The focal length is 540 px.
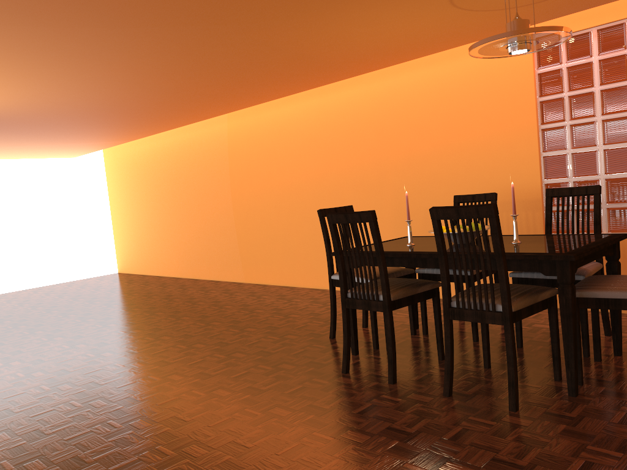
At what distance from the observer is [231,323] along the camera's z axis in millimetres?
4023

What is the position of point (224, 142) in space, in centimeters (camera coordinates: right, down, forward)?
(-96, -99, 585)

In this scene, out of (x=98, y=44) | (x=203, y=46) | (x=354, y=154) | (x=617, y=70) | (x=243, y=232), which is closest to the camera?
(x=98, y=44)

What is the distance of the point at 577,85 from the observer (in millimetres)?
3317

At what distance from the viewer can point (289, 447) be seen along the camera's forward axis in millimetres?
1958

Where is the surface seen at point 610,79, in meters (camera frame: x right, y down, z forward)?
(1.74, -0.91, 3.19)

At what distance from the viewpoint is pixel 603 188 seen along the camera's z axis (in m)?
3.29

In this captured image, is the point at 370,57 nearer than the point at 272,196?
Yes

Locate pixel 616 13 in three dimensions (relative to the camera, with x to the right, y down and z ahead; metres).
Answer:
(1.73, -1.27, 3.11)

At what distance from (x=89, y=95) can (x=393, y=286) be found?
2511 mm

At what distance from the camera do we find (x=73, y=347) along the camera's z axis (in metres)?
3.77

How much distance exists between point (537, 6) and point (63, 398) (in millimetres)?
3067

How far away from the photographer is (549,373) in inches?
95.7

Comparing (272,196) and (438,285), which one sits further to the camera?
(272,196)

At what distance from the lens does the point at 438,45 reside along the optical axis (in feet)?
10.8

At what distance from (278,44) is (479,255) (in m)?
1.56

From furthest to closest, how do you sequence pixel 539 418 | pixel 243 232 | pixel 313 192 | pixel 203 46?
pixel 243 232
pixel 313 192
pixel 203 46
pixel 539 418

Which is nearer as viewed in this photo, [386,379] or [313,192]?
[386,379]

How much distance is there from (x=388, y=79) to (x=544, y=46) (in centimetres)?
186

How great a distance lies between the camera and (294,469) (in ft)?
5.90

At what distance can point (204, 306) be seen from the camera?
479 centimetres

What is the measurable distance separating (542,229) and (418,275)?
0.99 metres

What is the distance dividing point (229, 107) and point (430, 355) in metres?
2.92
